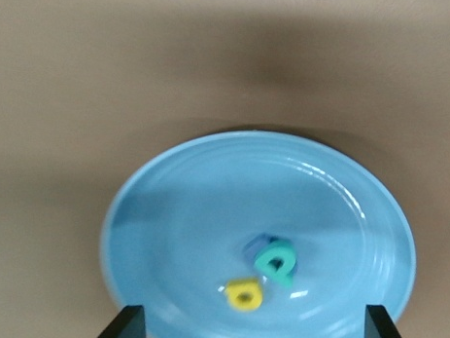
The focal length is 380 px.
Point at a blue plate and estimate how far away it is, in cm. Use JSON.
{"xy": [183, 222], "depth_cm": 24.8}
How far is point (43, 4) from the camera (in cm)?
19.7
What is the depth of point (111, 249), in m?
0.236
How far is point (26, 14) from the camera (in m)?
0.200
